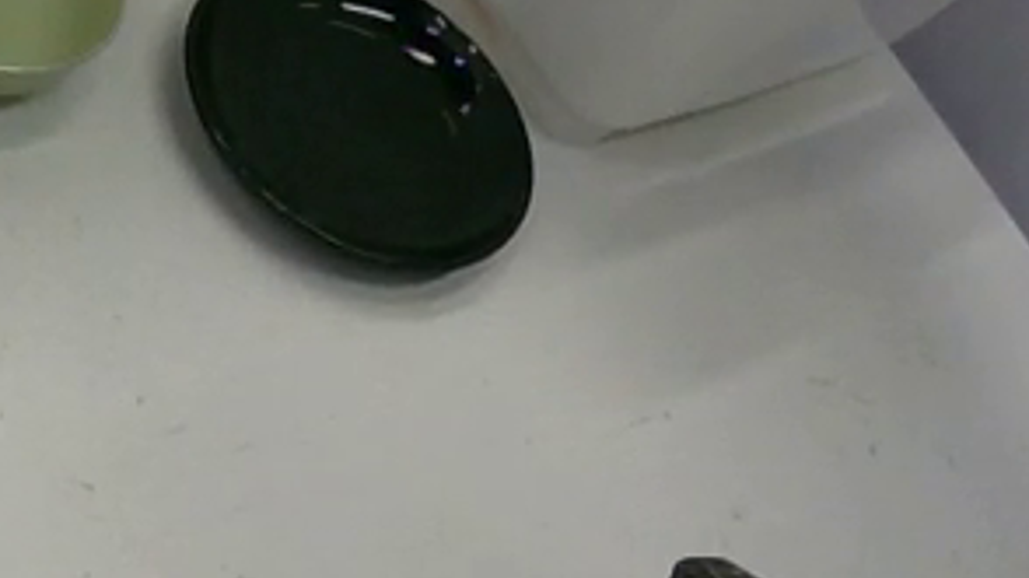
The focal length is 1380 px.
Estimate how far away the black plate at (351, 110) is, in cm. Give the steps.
Physical size ~ 14.7 cm
Edge pixels: (191, 29), (529, 198)
Size in the image = sqrt((529 - 191)**2 + (198 - 29)**2) = 378 px
Depth = focal length * physical size / size in the image = 1380 * 14.7 / 378 = 53.7 cm
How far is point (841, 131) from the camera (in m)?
0.71
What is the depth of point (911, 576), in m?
0.57
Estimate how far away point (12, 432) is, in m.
0.41
